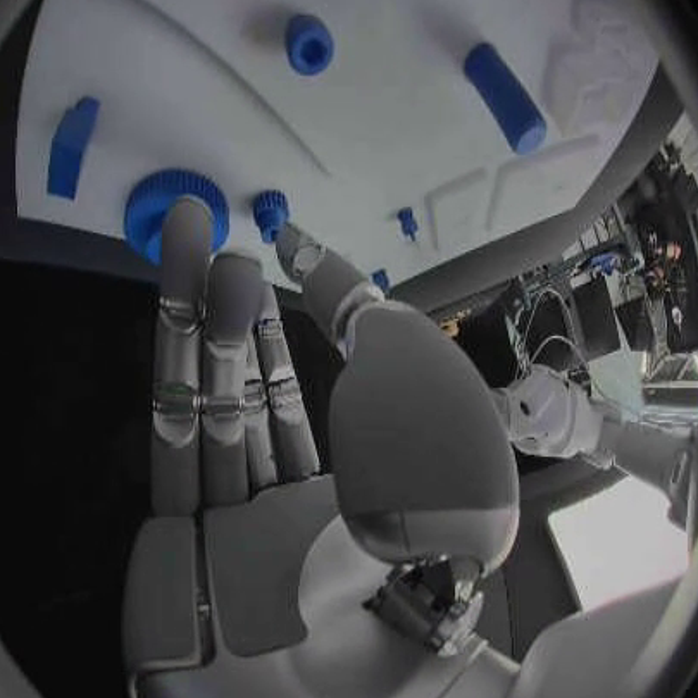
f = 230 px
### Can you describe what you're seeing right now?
A grey robotic hand is reaching towards several blue parts, including gears and a cylinder, on a white surface, with a cluttered workspace in the background.

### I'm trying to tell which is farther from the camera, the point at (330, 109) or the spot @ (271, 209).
spot @ (271, 209)

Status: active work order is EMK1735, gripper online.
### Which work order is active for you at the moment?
The active work order is EMK1735.

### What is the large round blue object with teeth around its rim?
A blue gear

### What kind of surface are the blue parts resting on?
A white tabletop or board

